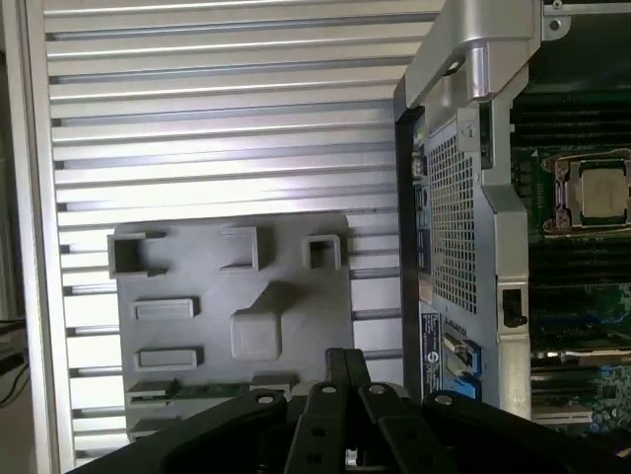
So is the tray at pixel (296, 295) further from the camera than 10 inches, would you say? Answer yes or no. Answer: yes
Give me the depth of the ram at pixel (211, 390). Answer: ~36.2 centimeters
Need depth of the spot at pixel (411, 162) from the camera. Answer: ~34.5 centimeters
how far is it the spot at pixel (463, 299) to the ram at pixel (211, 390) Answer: ~24.7 centimeters
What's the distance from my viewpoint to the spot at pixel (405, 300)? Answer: ~35.4 centimeters
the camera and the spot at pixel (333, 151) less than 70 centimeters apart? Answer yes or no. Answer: yes
